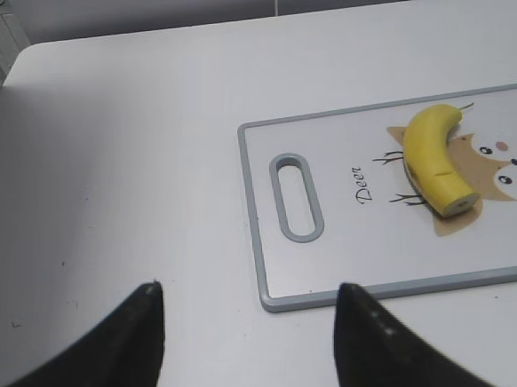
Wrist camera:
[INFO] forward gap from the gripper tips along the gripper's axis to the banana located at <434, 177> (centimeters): 27
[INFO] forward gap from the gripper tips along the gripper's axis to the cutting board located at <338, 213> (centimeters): 27
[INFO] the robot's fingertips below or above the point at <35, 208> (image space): below
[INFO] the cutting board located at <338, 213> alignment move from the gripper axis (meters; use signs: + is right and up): [0.09, -0.08]
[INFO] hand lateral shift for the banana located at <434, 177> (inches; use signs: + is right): 7
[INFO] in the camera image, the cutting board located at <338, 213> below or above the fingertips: above
